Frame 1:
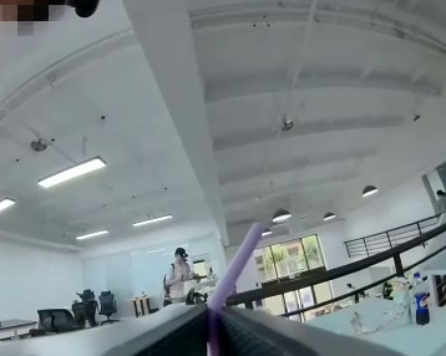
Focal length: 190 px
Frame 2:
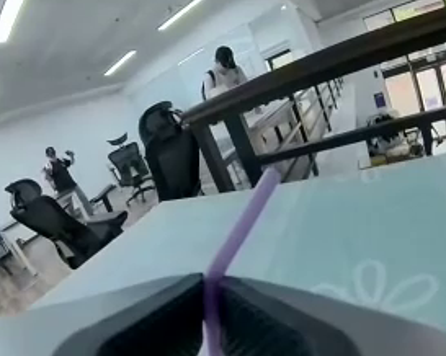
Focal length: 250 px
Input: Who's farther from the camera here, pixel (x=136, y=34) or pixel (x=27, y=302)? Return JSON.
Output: {"value": "pixel (x=136, y=34)"}
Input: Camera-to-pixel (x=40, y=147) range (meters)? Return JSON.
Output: {"value_m": 4.51}
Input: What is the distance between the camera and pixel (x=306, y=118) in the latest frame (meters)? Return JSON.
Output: {"value_m": 2.03}
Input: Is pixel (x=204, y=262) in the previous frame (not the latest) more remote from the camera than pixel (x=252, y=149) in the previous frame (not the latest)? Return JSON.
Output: {"value": true}
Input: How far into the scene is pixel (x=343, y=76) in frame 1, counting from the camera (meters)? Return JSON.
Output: {"value_m": 2.72}
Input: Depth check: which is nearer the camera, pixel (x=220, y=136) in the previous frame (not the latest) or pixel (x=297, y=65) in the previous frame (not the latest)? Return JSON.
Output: {"value": "pixel (x=297, y=65) in the previous frame (not the latest)"}
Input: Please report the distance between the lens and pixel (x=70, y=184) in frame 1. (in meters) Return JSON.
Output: {"value_m": 3.55}
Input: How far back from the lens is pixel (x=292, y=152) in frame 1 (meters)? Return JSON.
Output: {"value_m": 4.64}
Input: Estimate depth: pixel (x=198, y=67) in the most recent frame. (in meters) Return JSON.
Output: {"value_m": 5.04}
